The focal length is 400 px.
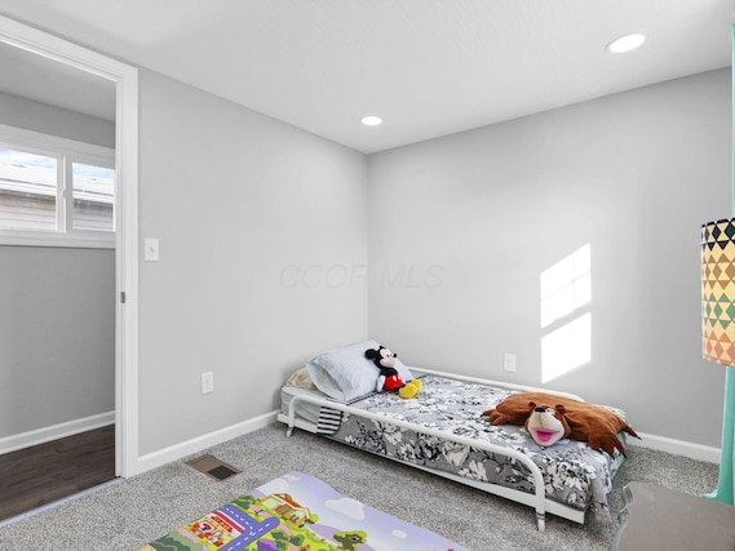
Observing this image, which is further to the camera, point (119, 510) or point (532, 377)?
point (532, 377)

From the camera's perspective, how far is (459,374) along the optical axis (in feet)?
10.8

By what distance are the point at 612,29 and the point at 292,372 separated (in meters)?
2.88

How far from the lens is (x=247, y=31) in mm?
1927

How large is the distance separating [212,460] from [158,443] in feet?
1.06

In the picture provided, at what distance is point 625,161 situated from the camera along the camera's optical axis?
102 inches

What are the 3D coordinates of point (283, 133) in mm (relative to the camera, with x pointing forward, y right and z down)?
(3057, -644, -1086)

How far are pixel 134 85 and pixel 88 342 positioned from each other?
6.23 feet

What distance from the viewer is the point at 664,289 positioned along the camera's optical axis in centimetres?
247

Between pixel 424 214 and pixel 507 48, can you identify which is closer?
pixel 507 48

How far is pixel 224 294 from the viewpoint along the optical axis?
8.70ft

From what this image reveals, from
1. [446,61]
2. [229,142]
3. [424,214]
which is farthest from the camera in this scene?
[424,214]

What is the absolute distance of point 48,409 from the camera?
2.74 meters

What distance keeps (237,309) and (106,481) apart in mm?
1181

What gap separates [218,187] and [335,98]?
38.2 inches

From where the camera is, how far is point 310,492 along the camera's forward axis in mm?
1989

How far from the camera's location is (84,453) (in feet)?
8.29

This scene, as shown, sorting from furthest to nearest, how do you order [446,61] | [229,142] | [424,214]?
[424,214] → [229,142] → [446,61]

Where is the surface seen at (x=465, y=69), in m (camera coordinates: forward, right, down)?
(2.29, 0.56, -1.17)

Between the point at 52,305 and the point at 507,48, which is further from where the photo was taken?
the point at 52,305

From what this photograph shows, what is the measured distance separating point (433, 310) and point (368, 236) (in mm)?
967

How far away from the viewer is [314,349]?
3.33 metres

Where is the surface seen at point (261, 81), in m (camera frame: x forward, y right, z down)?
(2.43, -0.65, -1.18)
